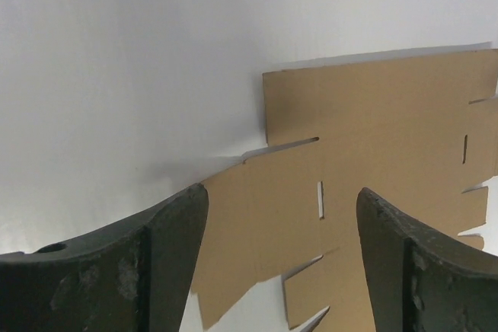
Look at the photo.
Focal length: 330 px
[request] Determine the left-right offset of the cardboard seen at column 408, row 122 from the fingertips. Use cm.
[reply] I'd say 9.9cm to the right.
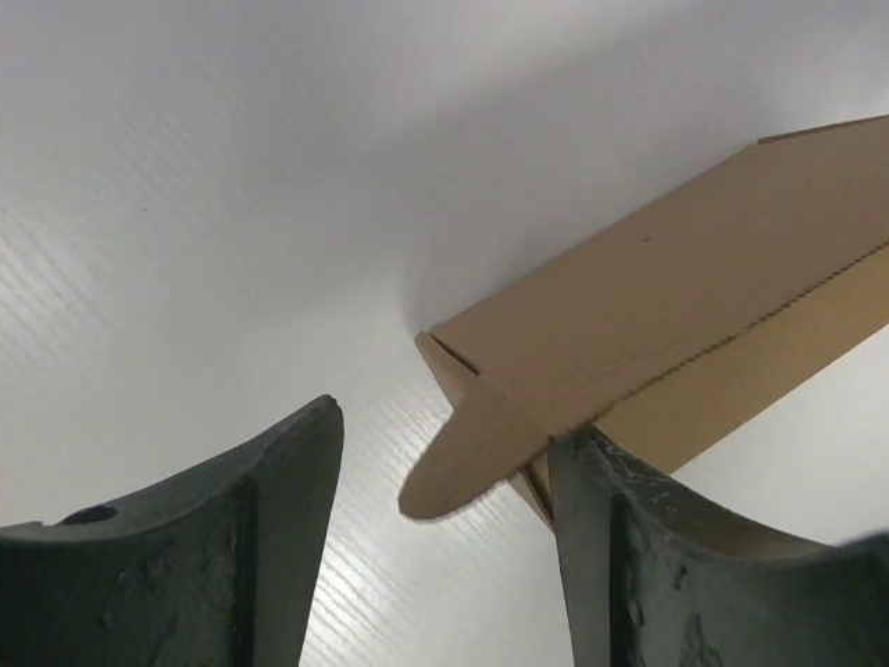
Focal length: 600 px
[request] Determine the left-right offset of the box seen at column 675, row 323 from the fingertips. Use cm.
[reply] I'd say 5.4cm to the right.
